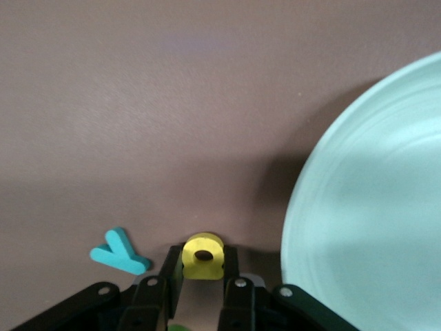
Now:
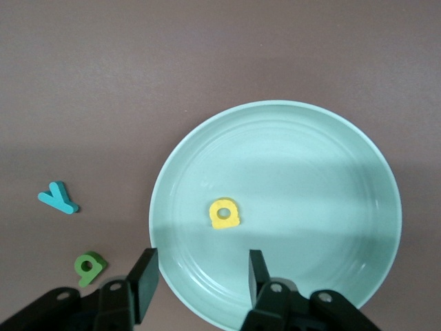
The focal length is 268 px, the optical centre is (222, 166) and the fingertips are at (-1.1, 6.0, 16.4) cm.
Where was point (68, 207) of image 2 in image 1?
[136, 264]
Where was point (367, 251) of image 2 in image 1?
out of view
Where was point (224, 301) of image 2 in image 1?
out of view
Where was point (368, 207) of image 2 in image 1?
out of view
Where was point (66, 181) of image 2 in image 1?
[128, 226]
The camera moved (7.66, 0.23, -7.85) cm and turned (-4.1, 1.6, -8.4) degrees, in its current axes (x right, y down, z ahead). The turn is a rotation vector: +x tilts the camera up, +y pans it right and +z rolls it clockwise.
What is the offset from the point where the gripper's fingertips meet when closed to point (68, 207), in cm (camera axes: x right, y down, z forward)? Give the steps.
Same point in image 1: (136, 264)
Lens distortion: small
Corrected for the turn = (136, 264) rotated by (4.1, -1.6, 8.4) degrees = (118, 230)
Parallax in x = 118 − 68 = 50 px
Pixels from centre = 118 − 222 = -104 px
Depth = (focal length × move right − pixels from centre × move ahead) / parallax = (268 × 7.66 − (-104) × (-7.85)) / 50 = (2052.88 − 816.4) / 50 = 1236.48 / 50 = 24.7 cm
Right of the camera ≈ -14.4 cm
Down from the camera ≈ 3.8 cm
Offset = (right, down, depth) − fingertips = (-14.4, 3.8, 24.7) − (-1.1, 6.0, 16.4) = (-13.3, -2.2, 8.3) cm
Between the fingers? no
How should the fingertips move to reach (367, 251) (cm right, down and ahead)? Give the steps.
Same point in image 1: out of view, so can't triangulate
Depth by eye ≈ 22.0 cm
Right of the camera ≈ 12.1 cm
Down from the camera ≈ 7.0 cm
Offset = (right, down, depth) − fingertips = (12.1, 7.0, 22.0) − (-1.1, 6.0, 16.4) = (13.2, 1.0, 5.6) cm
Between the fingers? no
